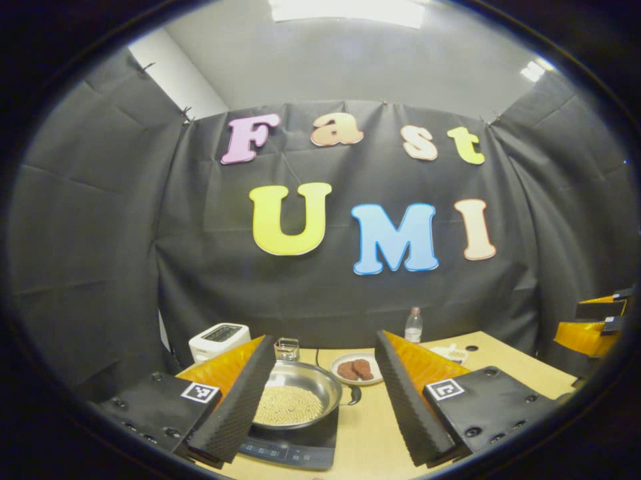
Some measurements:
Can you tell how far the spot at pixel [436, 357] is from the camera?
A: 90 mm B: 144 mm C: 230 mm
A
Can you tell how far the spot at pixel [286, 249] is from the camera?
A: 875 mm B: 1282 mm C: 1878 mm D: 598 mm
A
Can you tell how far the pot at [296, 400] is from the camera?
A: 387 mm B: 680 mm
A
Can you tell how far the spot at pixel [185, 256] is from the camera?
A: 528 mm B: 862 mm C: 323 mm
B
Can you tell how far the spot at pixel [331, 83] is from the camera?
A: 720 mm B: 1176 mm C: 441 mm D: 1920 mm
D
Can you tell how far the spot at pixel [362, 309] is from the camera?
A: 1545 mm B: 844 mm
B
Camera distance of the spot at pixel [439, 233]?
A: 866 mm B: 511 mm
A
